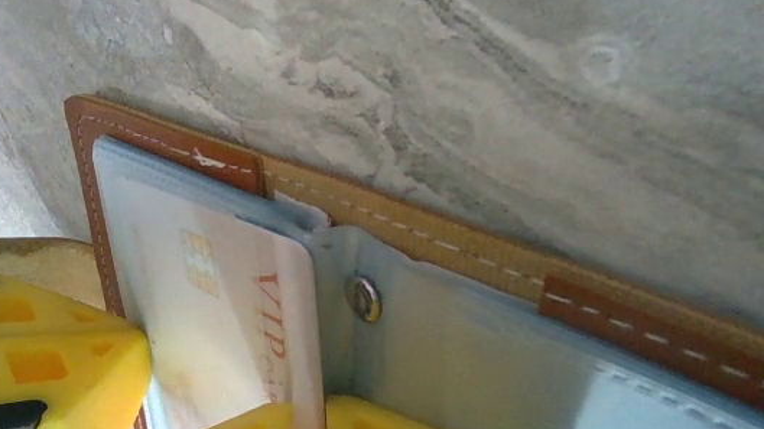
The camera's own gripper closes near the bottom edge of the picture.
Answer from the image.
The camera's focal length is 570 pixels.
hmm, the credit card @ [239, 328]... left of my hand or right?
left
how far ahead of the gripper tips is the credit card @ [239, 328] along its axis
1.3 centimetres
